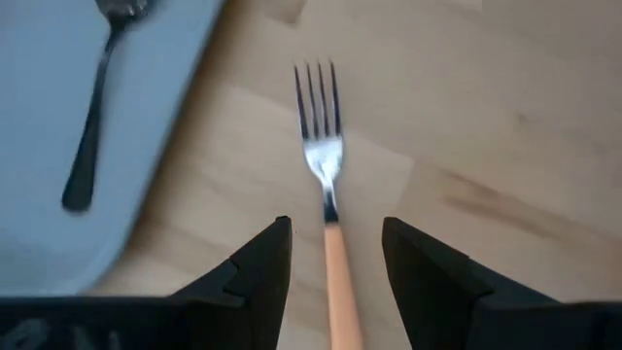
(1) Looking at the image, is the dark spoon @ column 79, row 199 to the left or to the right of the gripper's fingertips?
Solution: left
(2) In this shot from the gripper camera, is the fork @ column 323, row 137 misaligned by more than 1 inch from the direction the gripper points?
Solution: No
(3) For the plate @ column 61, row 247 to reach the fork @ column 323, row 137, which vertical direction in the image does it need to move?
Solution: up
(4) Tell me the move, in the camera's own directions (left/right, up/down, forward/back), that brings the plate @ column 61, row 247 to where the dark spoon @ column 79, row 199 is. Answer in inches. Count right and up and forward as positive.
Solution: (+0.5, +1.2, -0.1)
